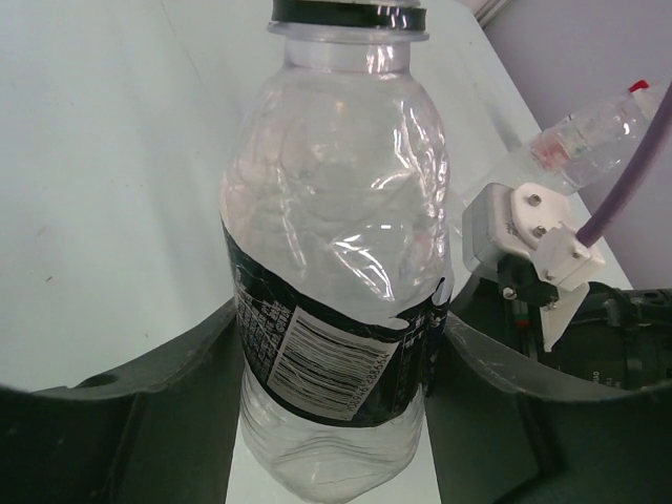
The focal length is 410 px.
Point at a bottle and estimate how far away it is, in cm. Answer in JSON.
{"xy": [595, 141], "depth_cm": 33.0}
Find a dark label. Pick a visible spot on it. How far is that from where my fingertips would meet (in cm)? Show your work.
Where the fingertips would meet: at (334, 304), depth ~ 14.9 cm
Dark label: at (341, 372), depth ~ 9.5 cm
Forward = object depth - fingertip depth = 9.5 - 14.9 = -5.4 cm
Right of the fingertips ~ 0.2 cm
Down from the fingertips ~ 0.9 cm
Straight-line distance = sqrt(forward**2 + right**2 + down**2) = sqrt((-5.4)**2 + 0.2**2 + 0.9**2) = 5.5 cm
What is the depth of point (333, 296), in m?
0.086
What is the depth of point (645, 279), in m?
0.714
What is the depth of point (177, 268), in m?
0.244
